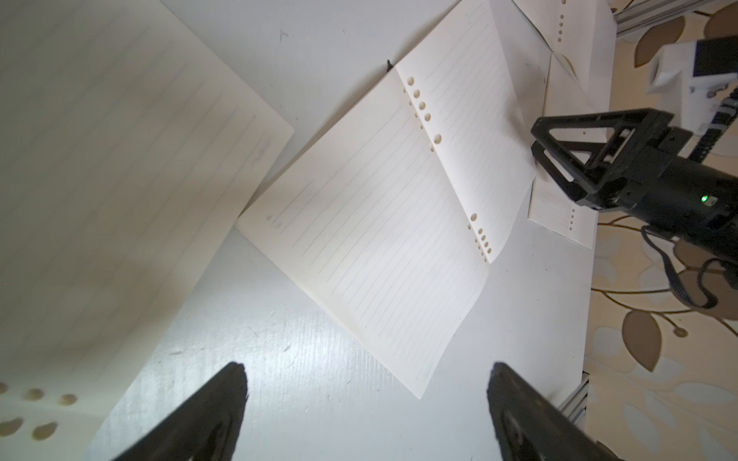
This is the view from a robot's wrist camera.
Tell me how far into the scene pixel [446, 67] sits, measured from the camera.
It's about 0.219 meters away.

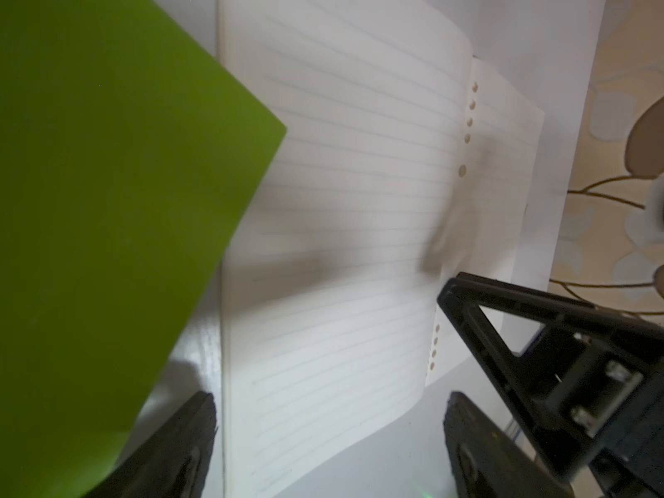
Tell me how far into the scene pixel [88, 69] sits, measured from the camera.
It's about 0.063 meters away.

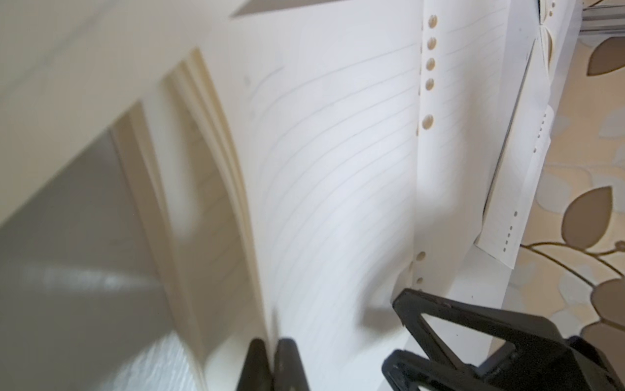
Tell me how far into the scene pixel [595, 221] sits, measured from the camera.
It's about 0.623 meters away.

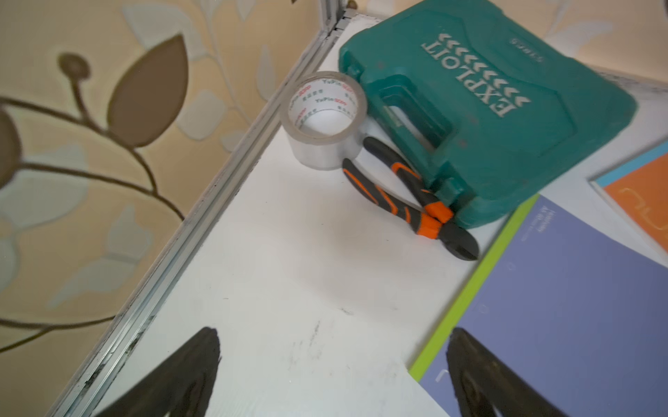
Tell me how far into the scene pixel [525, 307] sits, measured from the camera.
It's about 0.205 meters away.

